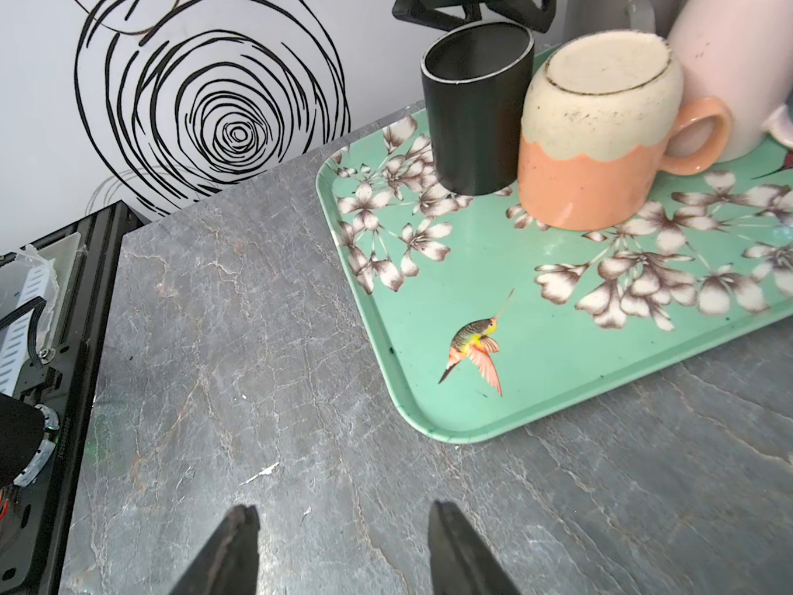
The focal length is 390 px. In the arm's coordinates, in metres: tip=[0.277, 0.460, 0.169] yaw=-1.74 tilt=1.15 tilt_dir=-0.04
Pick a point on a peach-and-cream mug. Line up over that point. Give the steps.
Peach-and-cream mug: pixel (589, 156)
Going straight down, the gripper lands at: (420, 580)
Error right in the image ≈ 0.139 m
Error up in the image ≈ 0.194 m
Image right, in the arm's axes = (cos(yaw), sin(yaw)) = (cos(-1.74), sin(-1.74)) = (-0.168, -0.986)
Image up, in the arm's axes = (-sin(yaw), cos(yaw)) = (0.986, -0.168)
Move = error right · image right + error up · image up = 0.139 · (-0.168, -0.986) + 0.194 · (0.986, -0.168) = (0.168, -0.170) m
New position = tip + move = (0.277, 0.460) + (0.168, -0.170) = (0.445, 0.290) m
Distance to move = √(0.168² + (-0.170)²) = 0.239 m
Lined up already (within 0.02 m)? 0.239 ≥ 0.02, so no
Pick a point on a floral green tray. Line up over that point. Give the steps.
Floral green tray: pixel (583, 362)
Going straight down, the gripper lands at: (420, 580)
Error right in the image ≈ 0.114 m
Error up in the image ≈ 0.100 m
Image right, in the arm's axes = (cos(yaw), sin(yaw)) = (cos(-1.74), sin(-1.74)) = (-0.168, -0.986)
Image up, in the arm's axes = (-sin(yaw), cos(yaw)) = (0.986, -0.168)
Move = error right · image right + error up · image up = 0.114 · (-0.168, -0.986) + 0.100 · (0.986, -0.168) = (0.079, -0.129) m
New position = tip + move = (0.277, 0.460) + (0.079, -0.129) = (0.356, 0.331) m
Distance to move = √(0.079² + (-0.129)²) = 0.151 m
Lined up already (within 0.02 m)? 0.151 ≥ 0.02, so no
